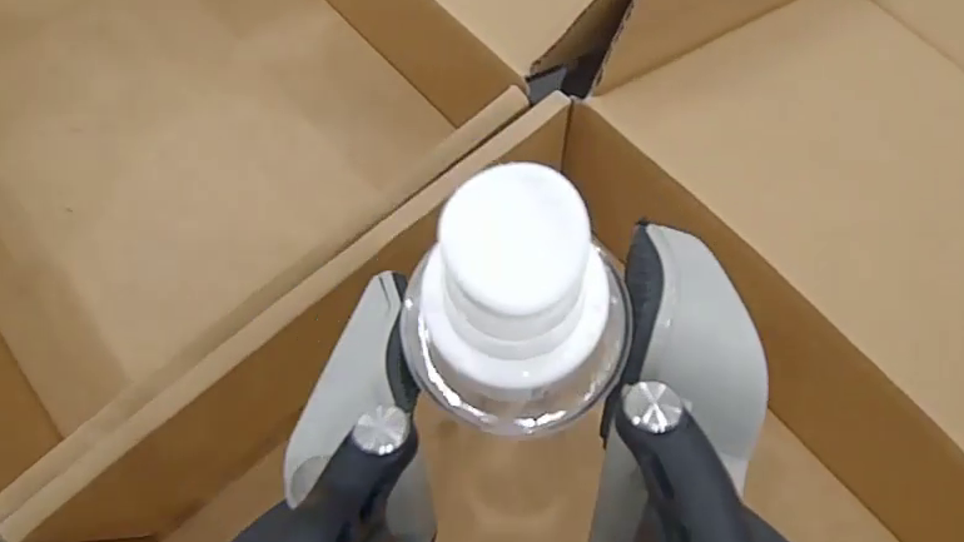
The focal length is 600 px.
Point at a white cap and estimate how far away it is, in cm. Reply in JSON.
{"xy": [516, 279], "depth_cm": 8.2}
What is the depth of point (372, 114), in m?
0.274
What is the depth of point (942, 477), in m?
0.176
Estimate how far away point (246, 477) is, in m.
0.224
